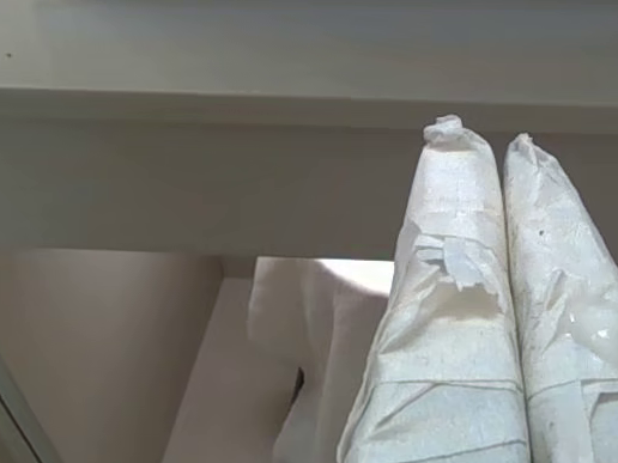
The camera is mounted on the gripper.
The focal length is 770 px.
In three-dimensional space, how far apart are the surface at (x=179, y=174) and the surface at (x=101, y=241)? Answer: They're about 74 millimetres apart.
distance from camera to the surface at (x=58, y=196)? Answer: About 391 millimetres from the camera.
What's the camera depth reading for the surface at (x=235, y=105)? Answer: It's 329 millimetres away.
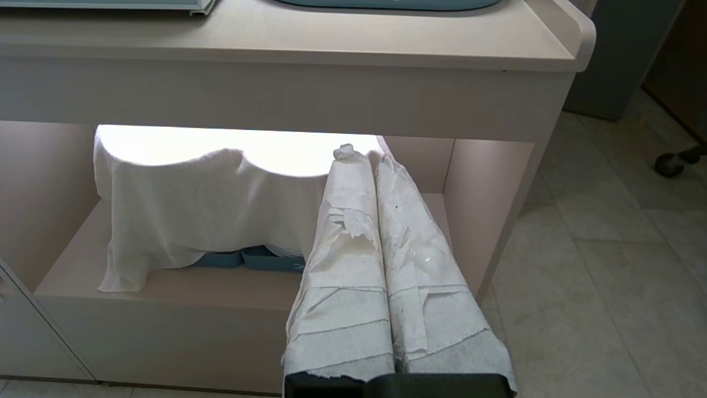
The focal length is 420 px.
In three-dimensional space, how far apart are the surface at (x=22, y=338) and the white cloth located at (x=179, y=211)? Answer: They're about 518 millimetres apart.
distance from camera to the white cloth located at (x=179, y=211)? Answer: About 730 millimetres from the camera.
What's the camera depth reading for the surface at (x=650, y=75)? Answer: It's 2168 millimetres away.
